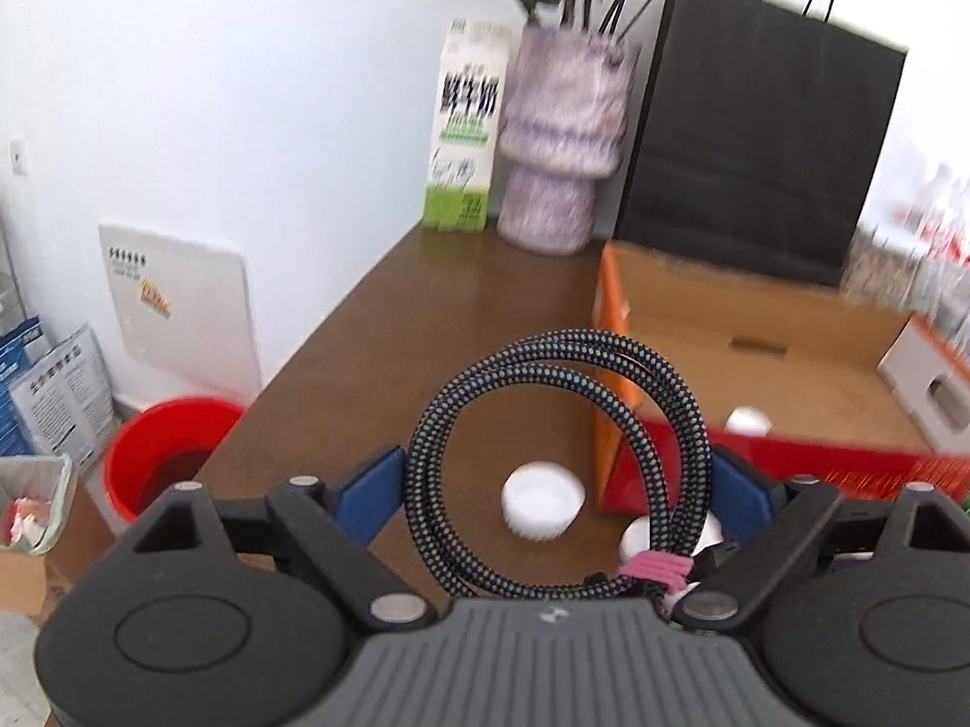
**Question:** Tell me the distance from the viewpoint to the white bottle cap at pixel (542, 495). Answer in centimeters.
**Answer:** around 27.1cm

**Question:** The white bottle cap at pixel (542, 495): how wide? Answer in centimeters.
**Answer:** around 4.1cm

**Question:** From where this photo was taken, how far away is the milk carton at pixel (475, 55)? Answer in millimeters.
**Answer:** around 503mm

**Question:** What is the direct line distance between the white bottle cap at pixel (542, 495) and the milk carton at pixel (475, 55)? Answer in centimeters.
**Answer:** around 44.4cm

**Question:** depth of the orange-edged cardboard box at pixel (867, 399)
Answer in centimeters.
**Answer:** around 43.3cm

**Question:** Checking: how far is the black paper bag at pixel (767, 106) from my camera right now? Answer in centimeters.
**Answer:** around 47.9cm

